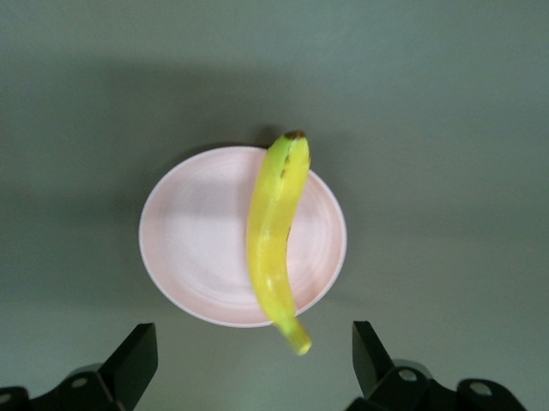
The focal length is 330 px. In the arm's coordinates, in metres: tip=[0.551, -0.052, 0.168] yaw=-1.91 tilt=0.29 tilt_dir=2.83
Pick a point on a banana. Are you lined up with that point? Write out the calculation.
Banana: pixel (276, 231)
Where the gripper would land: (260, 217)
Error right in the picture ≈ 0.014 m
Error up in the picture ≈ -0.012 m
Picture right, in the arm's axes = (cos(yaw), sin(yaw)) = (cos(-1.91), sin(-1.91)) = (-0.333, -0.943)
Picture up, in the arm's axes = (-sin(yaw), cos(yaw)) = (0.943, -0.333)
Move = error right * picture right + error up * picture up = 0.014 * (-0.333, -0.943) + (-0.012) * (0.943, -0.333) = (-0.016, -0.009) m
New position = tip + move = (0.551, -0.052) + (-0.016, -0.009) = (0.535, -0.061) m
Length of the move = sqrt((-0.016)^2 + (-0.009)^2) = 0.018 m
Lined up (within 0.02 m)? 0.018 < 0.02, so yes
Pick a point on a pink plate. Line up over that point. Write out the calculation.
Pink plate: pixel (190, 241)
Where the gripper would land: (260, 217)
Error right in the picture ≈ -0.073 m
Error up in the picture ≈ -0.043 m
Picture right, in the arm's axes = (cos(yaw), sin(yaw)) = (cos(-1.91), sin(-1.91)) = (-0.333, -0.943)
Picture up, in the arm's axes = (-sin(yaw), cos(yaw)) = (0.943, -0.333)
Move = error right * picture right + error up * picture up = -0.073 * (-0.333, -0.943) + (-0.043) * (0.943, -0.333) = (-0.016, 0.083) m
New position = tip + move = (0.551, -0.052) + (-0.016, 0.083) = (0.535, 0.031) m
Length of the move = sqrt((-0.016)^2 + 0.083^2) = 0.085 m
Already lined up (within 0.02 m)? 0.085 >= 0.02, so no
